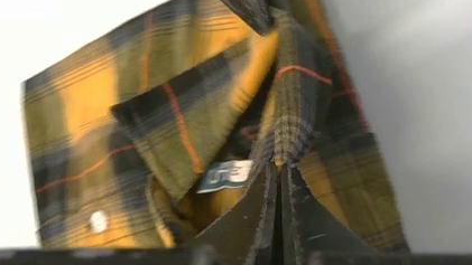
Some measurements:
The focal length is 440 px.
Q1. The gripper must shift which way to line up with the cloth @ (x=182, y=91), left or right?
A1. left

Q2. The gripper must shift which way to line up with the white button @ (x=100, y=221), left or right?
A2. left

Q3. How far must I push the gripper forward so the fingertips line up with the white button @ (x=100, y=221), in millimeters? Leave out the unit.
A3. 37

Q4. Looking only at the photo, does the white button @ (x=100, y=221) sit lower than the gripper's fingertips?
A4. yes

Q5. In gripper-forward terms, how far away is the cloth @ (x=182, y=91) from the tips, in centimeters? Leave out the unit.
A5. 8.3

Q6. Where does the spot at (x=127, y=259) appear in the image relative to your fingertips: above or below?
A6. below

